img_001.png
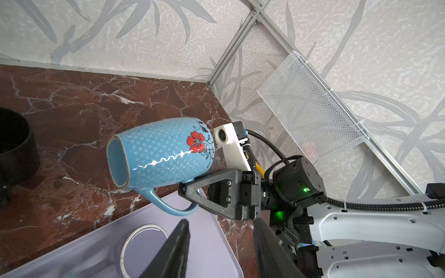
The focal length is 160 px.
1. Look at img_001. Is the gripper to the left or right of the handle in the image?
right
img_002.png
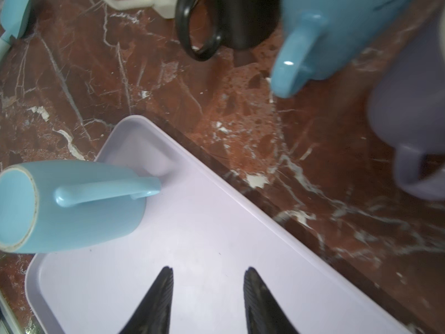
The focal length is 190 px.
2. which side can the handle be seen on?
left
